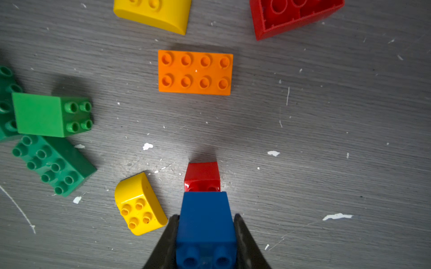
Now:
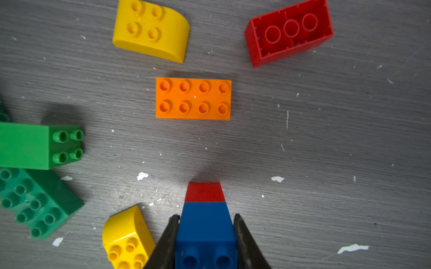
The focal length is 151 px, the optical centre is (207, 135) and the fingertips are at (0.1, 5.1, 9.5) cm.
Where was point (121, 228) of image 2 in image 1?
[131, 190]
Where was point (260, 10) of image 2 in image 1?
out of view
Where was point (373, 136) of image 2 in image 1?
[373, 115]
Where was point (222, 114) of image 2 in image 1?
[222, 89]
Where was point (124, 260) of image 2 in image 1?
[135, 216]
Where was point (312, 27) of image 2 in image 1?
out of view
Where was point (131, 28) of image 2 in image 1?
out of view
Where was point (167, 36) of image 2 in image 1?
[169, 5]
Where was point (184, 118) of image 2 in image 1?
[186, 92]
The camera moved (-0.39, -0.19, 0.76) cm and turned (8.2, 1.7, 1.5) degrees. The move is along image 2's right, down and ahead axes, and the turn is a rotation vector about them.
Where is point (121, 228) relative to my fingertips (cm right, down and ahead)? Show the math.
In image 1: (131, 190)
Lens distortion: small
Without the rotation = (131, 190) rotated by (-8.2, -1.7, -1.5) degrees = (122, 219)
Parallax in y = 219 - 228 = -9 px, too small to triangulate
Depth ≈ 13.2 cm
Right of the camera ≈ -7.5 cm
Down from the camera ≈ 7.6 cm
Offset = (right, down, depth) - fingertips = (-7.5, 7.6, 13.2) - (0.1, 5.1, 9.5) = (-7.6, 2.5, 3.7) cm
Would the fingertips close on that exact spot? no
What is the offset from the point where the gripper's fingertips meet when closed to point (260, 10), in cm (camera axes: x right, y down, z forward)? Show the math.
In image 1: out of view, so can't triangulate
Depth ≈ 13.8 cm
Right of the camera ≈ 4.9 cm
Down from the camera ≈ -10.8 cm
Offset = (right, down, depth) - fingertips = (4.9, -10.8, 13.8) - (0.1, 5.1, 9.5) = (4.8, -15.9, 4.3) cm
Would the fingertips close on that exact spot? no
